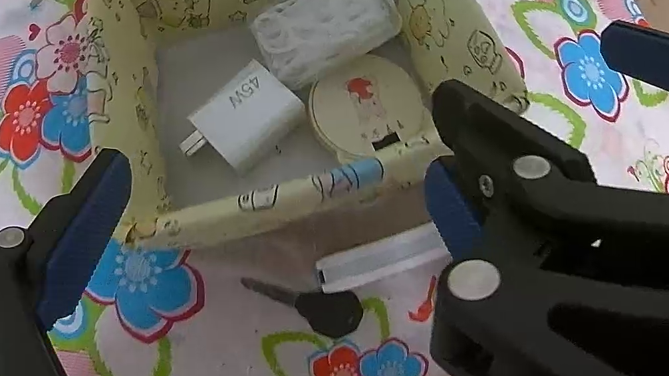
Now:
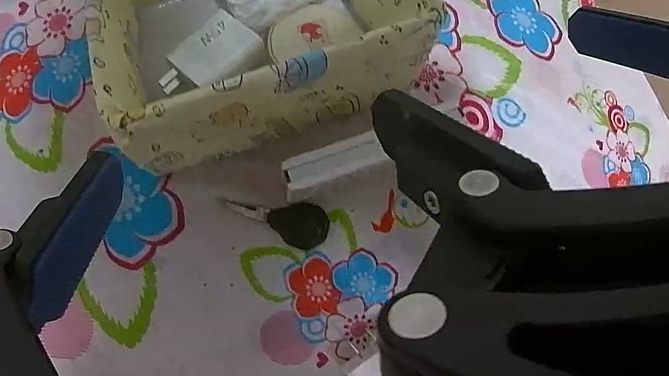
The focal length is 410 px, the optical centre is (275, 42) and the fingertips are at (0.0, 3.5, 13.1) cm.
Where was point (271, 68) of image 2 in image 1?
[313, 181]
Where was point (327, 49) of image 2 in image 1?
[383, 153]
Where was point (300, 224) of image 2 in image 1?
[330, 311]
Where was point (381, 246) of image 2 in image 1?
[415, 336]
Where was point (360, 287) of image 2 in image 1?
out of view
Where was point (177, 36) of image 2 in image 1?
[203, 90]
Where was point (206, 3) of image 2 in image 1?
[238, 49]
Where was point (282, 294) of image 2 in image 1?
out of view
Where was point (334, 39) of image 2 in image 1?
[387, 107]
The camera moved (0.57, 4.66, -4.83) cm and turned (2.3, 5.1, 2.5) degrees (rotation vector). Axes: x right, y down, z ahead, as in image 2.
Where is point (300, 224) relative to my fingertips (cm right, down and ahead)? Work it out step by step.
Match in image 1: (330, 311)
Lens distortion: too large to triangulate
Depth by eye ~ 24.1 cm
Right of the camera ~ 1.6 cm
Down from the camera ~ 11.5 cm
Offset = (right, down, depth) - fingertips = (1.6, 11.5, 24.1) - (0.0, 3.5, 13.1) = (1.6, 8.0, 11.0) cm
If I closed now, would that point be between the fingertips? no
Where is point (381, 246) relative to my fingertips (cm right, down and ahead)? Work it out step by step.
Match in image 1: (415, 336)
Lens distortion: too large to triangulate
Depth by eye ~ 23.4 cm
Right of the camera ~ 6.8 cm
Down from the camera ~ 13.1 cm
Offset = (right, down, depth) - fingertips = (6.8, 13.1, 23.4) - (0.0, 3.5, 13.1) = (6.8, 9.6, 10.3) cm
If I closed now, would that point be between the fingertips? no
